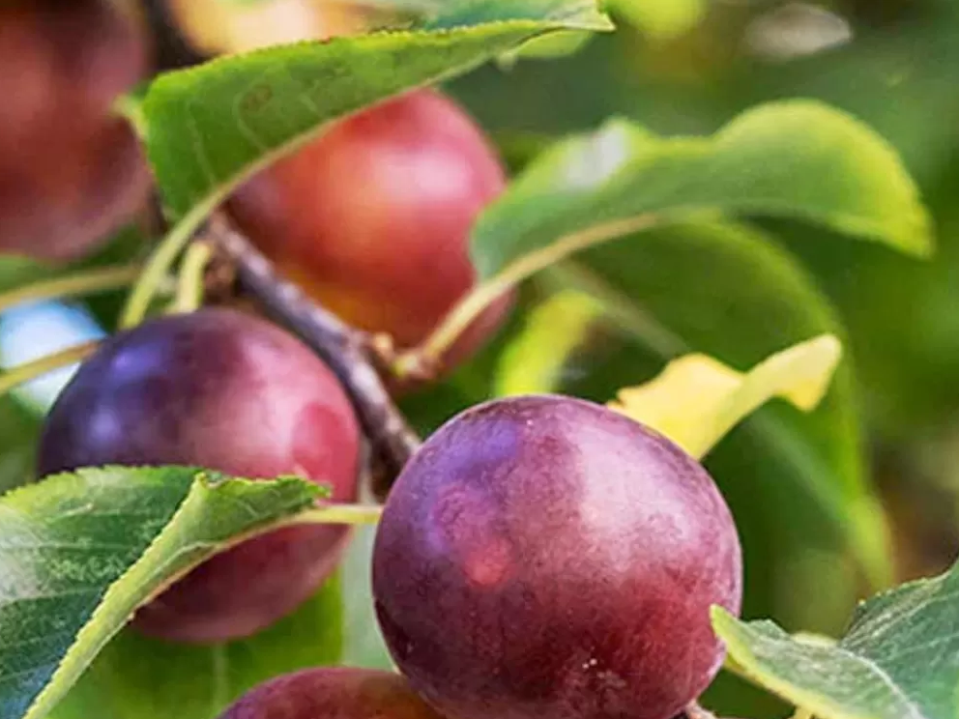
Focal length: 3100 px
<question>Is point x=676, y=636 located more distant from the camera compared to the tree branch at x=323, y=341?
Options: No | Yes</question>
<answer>No</answer>
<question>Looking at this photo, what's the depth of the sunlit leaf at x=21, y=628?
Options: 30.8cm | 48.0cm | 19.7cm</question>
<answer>30.8cm</answer>
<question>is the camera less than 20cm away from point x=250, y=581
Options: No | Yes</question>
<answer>No</answer>
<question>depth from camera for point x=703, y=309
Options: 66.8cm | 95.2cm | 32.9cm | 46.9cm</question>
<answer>46.9cm</answer>
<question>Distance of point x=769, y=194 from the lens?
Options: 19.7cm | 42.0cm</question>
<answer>42.0cm</answer>
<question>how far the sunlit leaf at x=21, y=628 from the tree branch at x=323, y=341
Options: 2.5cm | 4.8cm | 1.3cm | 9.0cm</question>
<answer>9.0cm</answer>
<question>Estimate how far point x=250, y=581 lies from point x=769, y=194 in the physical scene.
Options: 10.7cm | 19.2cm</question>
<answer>10.7cm</answer>
